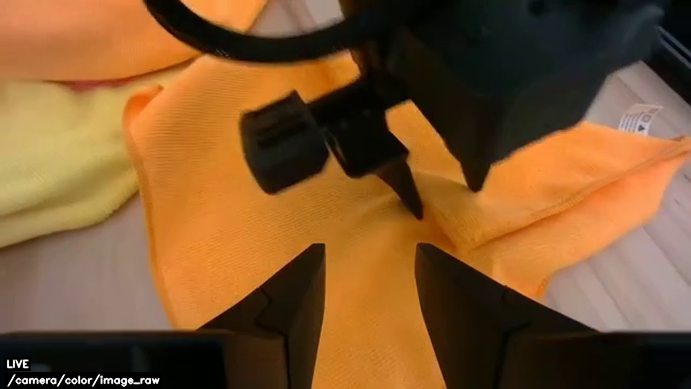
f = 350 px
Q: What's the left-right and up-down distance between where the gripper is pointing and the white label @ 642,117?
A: 9.8 in to the right / 0.6 in up
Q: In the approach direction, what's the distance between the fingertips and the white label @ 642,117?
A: about 8.2 in
